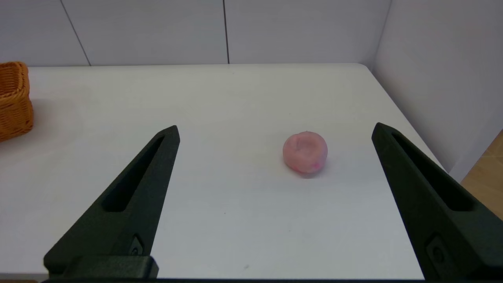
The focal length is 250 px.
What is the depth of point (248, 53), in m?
0.633
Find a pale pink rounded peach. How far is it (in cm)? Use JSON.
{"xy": [304, 147], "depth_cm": 33.8}
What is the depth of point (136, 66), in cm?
67.4
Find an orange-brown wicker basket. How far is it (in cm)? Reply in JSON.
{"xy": [16, 109], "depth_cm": 40.5}
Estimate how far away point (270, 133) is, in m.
0.418
